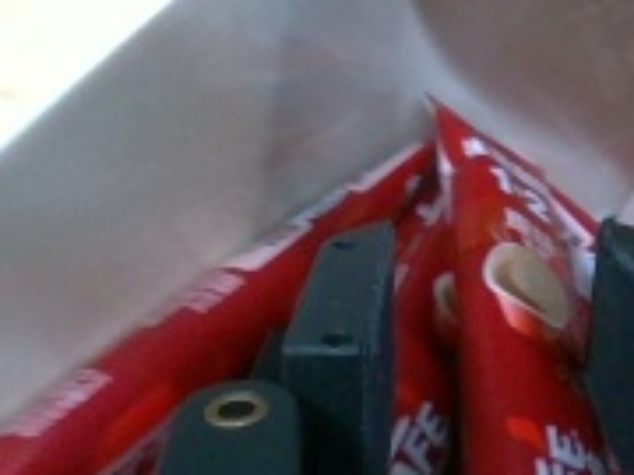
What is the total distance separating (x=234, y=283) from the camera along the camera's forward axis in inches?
3.91

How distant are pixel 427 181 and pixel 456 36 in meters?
0.03

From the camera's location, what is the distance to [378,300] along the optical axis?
0.08m

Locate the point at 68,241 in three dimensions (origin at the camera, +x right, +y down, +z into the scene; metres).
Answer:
(-0.028, 0.000, 0.092)

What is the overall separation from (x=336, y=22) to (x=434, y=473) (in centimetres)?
6.7

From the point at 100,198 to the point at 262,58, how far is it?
30mm

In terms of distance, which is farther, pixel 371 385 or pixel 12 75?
pixel 12 75

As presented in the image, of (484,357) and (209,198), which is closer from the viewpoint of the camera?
(484,357)

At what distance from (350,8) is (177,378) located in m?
0.06

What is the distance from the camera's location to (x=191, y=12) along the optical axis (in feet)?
0.30

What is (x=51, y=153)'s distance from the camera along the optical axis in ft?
0.28

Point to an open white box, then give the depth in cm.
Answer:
(79, 241), 9.4 cm

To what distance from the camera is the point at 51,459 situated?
3.04 inches

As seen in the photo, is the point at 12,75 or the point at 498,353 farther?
the point at 12,75

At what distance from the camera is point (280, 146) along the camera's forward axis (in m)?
0.12

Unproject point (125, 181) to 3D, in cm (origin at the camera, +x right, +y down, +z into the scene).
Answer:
(-2.3, -0.7, 9.6)

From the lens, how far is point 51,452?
78 millimetres

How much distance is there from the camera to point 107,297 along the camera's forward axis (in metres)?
0.10
